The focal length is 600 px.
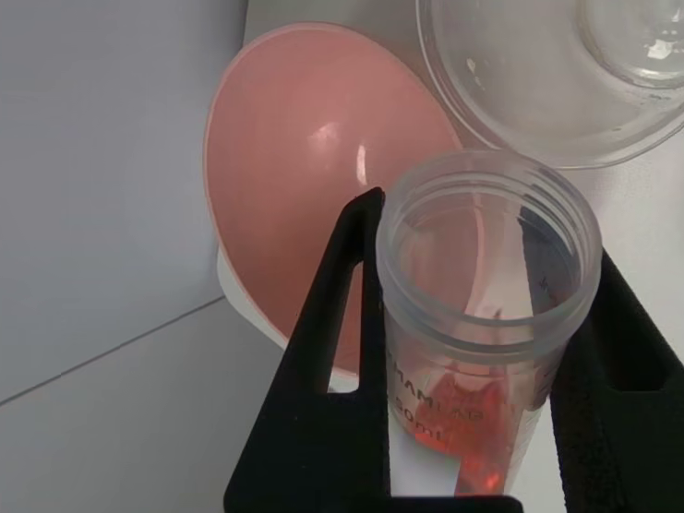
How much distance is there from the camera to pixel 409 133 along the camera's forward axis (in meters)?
0.28

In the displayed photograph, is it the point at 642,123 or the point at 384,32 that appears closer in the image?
the point at 642,123

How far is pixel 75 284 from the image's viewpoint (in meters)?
0.36

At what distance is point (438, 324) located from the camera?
86mm

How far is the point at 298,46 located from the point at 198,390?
1.167 ft

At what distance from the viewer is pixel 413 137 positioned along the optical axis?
0.905 feet

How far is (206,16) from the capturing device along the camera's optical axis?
323mm

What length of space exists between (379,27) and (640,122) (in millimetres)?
132

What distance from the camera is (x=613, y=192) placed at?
241mm

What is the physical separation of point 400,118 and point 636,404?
0.720ft

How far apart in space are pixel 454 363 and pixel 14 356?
0.33m

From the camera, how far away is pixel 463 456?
4.28 inches

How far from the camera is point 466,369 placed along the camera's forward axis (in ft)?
0.29

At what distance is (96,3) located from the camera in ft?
0.91

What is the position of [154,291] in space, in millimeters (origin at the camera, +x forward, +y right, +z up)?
(412, -122, -22)

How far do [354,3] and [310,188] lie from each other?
0.10 m

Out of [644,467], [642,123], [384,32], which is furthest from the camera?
[384,32]

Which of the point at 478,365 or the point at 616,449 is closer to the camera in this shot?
the point at 616,449

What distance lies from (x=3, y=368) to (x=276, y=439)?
333 mm

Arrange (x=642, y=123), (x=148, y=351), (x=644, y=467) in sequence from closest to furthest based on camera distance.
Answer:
(x=644, y=467)
(x=642, y=123)
(x=148, y=351)

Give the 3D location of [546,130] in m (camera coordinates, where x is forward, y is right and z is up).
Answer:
(0.250, 0.090, 0.055)

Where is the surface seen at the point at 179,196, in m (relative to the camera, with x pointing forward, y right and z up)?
(0.382, -0.099, 0.037)

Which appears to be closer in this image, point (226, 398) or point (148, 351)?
point (148, 351)
